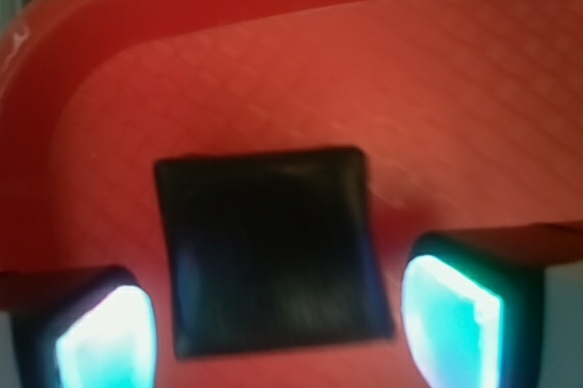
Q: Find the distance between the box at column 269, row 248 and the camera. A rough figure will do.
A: 7 cm
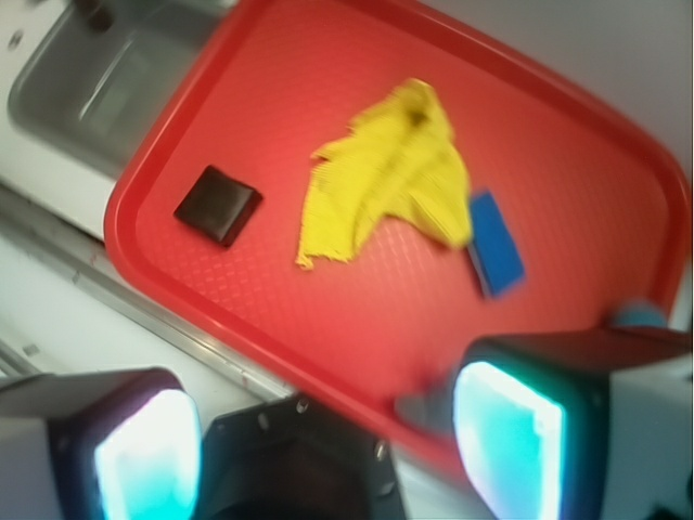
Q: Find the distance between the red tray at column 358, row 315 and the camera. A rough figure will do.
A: 25 cm
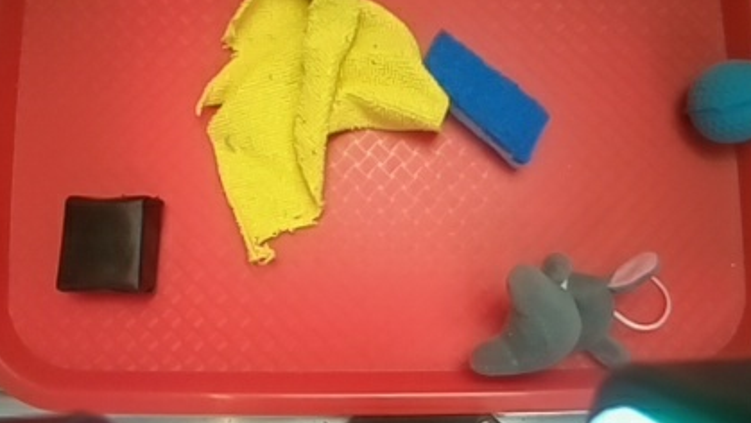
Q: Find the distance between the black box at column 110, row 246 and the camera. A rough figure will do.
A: 27 cm
